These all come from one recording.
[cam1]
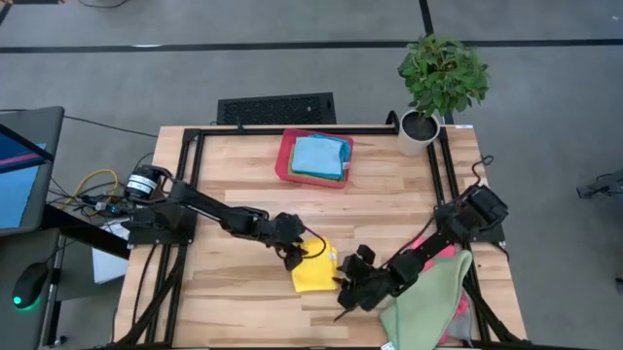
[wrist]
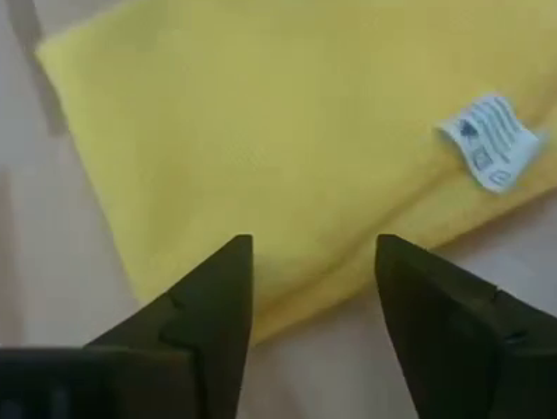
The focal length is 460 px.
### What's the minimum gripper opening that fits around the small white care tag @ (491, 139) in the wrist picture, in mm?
24 mm

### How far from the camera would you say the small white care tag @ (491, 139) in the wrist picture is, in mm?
121 mm

